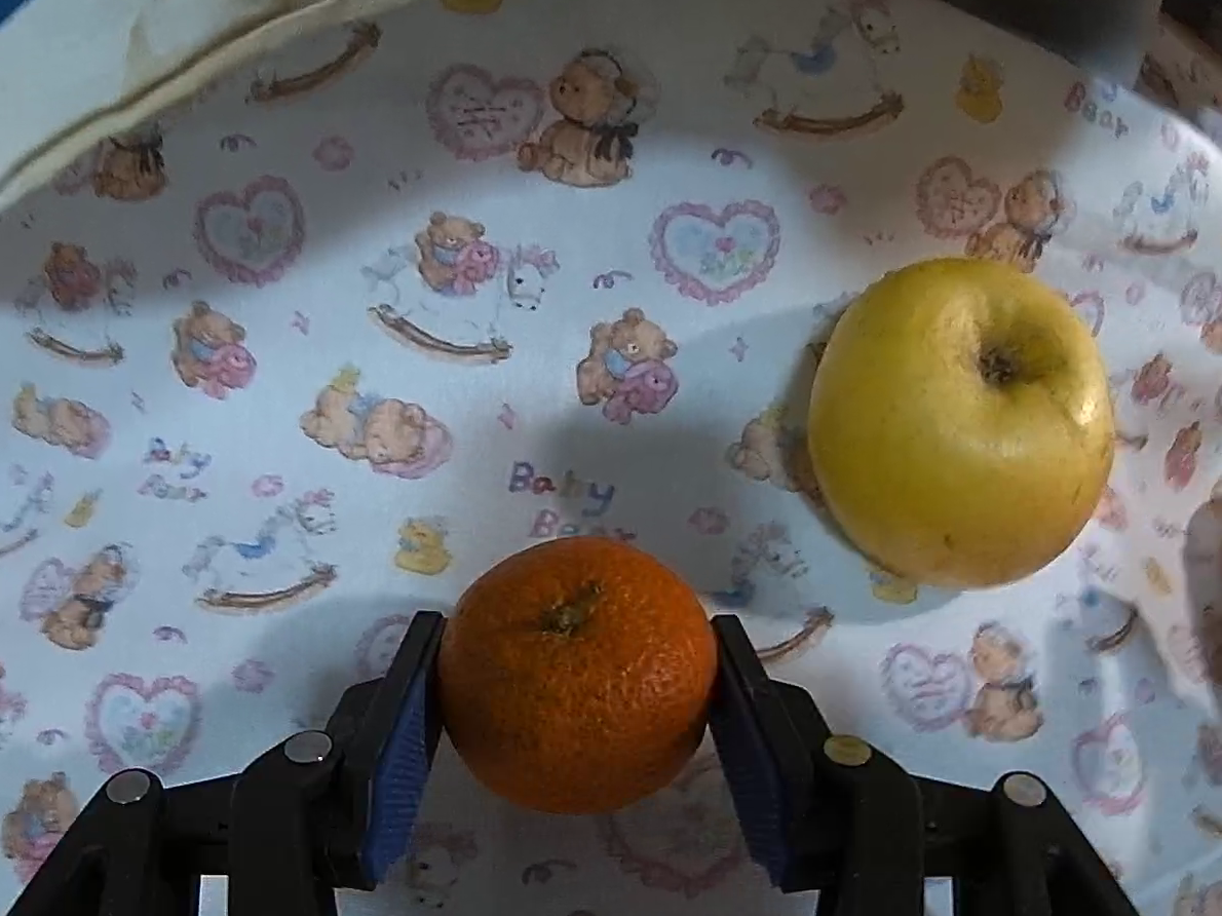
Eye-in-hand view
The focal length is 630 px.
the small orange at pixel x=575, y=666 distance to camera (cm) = 8.9
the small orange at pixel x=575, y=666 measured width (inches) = 1.7
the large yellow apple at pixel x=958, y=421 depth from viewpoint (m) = 0.114
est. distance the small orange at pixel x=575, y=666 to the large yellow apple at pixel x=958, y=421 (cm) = 9.3
